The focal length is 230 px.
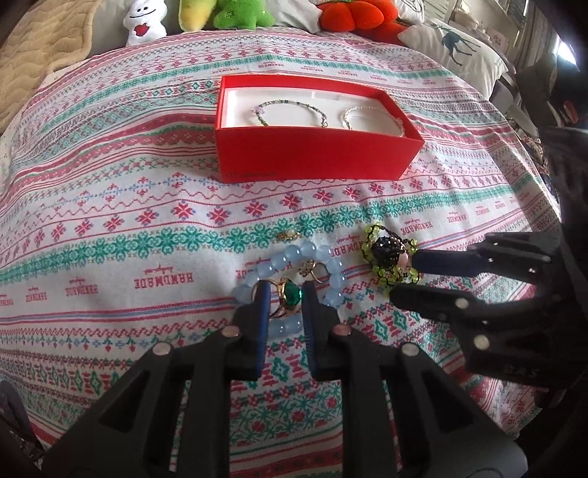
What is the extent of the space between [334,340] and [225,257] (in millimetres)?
95

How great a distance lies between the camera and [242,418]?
8.9 centimetres

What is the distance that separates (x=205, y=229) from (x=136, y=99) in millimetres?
210

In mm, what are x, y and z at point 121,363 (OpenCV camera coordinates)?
(-103, 83, 96)

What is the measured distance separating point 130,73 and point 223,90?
0.251 metres

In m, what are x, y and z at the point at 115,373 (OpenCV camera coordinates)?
(-0.107, 0.090, 0.091)

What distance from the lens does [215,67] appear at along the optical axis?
0.274 metres

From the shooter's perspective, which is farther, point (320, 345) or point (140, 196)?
point (140, 196)

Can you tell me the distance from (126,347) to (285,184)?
0.574 ft

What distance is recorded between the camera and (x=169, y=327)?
0.381 feet

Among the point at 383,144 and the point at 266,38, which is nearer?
the point at 383,144

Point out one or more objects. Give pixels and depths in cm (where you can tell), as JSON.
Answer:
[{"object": "deer-print pillow", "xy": [452, 51]}, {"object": "silver chain", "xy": [371, 114]}, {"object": "pale blue bead bracelet", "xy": [294, 257]}, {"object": "cloth", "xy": [110, 183], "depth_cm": 14.6}, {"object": "green stone", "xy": [289, 294], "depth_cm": 13.4}, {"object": "beaded bracelet", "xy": [290, 110]}]

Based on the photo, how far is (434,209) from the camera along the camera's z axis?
19.3 cm

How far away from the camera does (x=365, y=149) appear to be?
16.7 cm

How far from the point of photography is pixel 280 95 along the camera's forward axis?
0.191m

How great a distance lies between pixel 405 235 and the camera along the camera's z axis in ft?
0.572

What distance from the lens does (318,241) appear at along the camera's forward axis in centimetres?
16.5

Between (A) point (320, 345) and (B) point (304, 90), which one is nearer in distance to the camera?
(A) point (320, 345)
